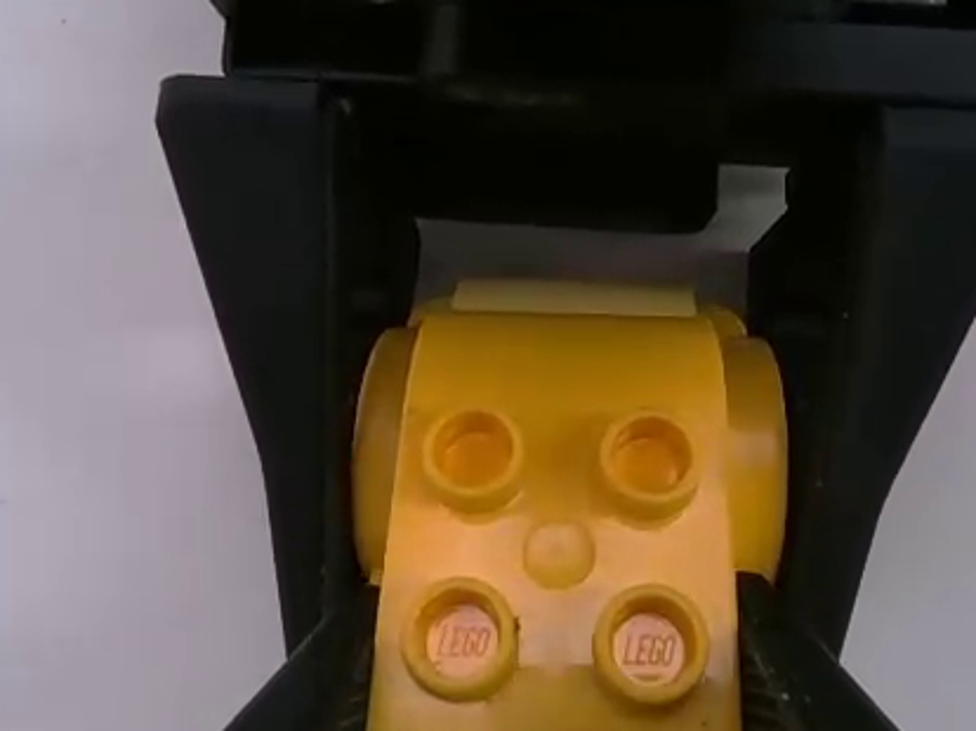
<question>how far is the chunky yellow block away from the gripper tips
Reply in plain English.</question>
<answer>Something like 0.8 inches.</answer>
